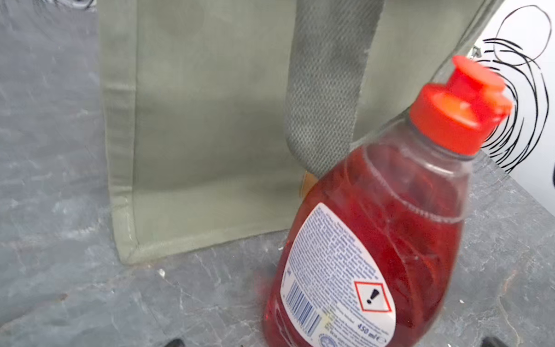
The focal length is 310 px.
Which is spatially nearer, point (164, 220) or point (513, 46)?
point (164, 220)

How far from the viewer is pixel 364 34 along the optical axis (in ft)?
0.43

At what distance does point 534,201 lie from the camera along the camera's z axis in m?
0.51

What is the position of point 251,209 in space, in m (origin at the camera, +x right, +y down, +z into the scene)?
(-0.021, 0.031, 0.297)

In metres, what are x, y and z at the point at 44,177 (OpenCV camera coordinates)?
(-0.181, 0.003, 0.285)

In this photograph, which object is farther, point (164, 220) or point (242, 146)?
point (164, 220)

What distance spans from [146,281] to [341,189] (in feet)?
0.55

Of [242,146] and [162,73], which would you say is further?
[242,146]

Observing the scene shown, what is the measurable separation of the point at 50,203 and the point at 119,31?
6.80 inches

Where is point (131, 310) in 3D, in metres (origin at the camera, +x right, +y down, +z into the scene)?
(-0.092, 0.084, 0.223)

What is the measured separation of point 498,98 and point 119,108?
0.575ft

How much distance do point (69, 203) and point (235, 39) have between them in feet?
0.62

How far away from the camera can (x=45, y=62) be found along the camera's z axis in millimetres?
402

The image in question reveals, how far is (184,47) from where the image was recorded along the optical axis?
0.17 metres

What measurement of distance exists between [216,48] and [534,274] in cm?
45.1

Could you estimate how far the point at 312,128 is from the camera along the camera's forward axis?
0.16 metres

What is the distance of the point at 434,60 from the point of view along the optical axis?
23.1cm

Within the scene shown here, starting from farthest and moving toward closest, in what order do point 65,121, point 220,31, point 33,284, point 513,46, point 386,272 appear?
1. point 513,46
2. point 65,121
3. point 33,284
4. point 220,31
5. point 386,272

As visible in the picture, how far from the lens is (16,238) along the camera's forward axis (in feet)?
0.80

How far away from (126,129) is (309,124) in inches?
4.04

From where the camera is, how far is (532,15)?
22.39 inches

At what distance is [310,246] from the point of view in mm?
158

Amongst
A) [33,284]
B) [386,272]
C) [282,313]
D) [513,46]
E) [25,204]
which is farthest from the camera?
[513,46]
